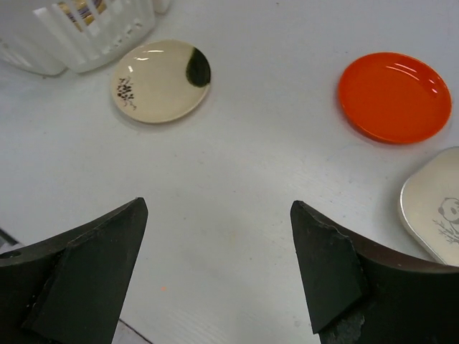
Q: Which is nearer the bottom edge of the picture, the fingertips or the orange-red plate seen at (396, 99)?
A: The fingertips.
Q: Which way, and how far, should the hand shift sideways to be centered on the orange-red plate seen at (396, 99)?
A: 24.1 centimetres to the right.
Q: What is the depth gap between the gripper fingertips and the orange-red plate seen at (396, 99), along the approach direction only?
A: 25.4 centimetres.
